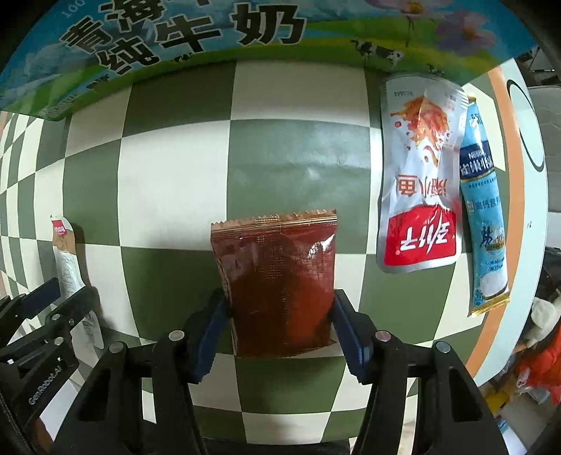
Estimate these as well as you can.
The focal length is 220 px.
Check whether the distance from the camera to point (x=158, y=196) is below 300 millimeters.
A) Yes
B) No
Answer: A
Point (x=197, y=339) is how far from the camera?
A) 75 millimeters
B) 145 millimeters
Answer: A
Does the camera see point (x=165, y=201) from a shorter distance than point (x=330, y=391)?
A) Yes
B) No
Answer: A
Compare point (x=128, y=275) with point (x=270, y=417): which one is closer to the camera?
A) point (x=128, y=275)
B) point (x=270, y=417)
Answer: A
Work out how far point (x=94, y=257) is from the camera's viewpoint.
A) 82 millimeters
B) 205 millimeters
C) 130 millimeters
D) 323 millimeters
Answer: C
